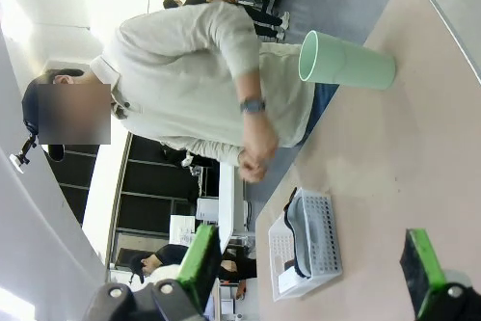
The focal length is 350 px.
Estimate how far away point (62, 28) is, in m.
4.580
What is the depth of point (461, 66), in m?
0.443
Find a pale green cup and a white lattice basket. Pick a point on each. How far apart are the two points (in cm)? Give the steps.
Pale green cup: at (348, 62), depth ≈ 56.0 cm
White lattice basket: at (321, 240), depth ≈ 70.8 cm
Difference in the image plane ≈ 34.7 cm
Depth difference = 70.8 − 56.0 = 14.8 cm
Straight-line distance = √(difference in the image plane² + depth difference²) = √(34.7² + 14.8²) = 37.7 cm
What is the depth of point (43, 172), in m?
2.672
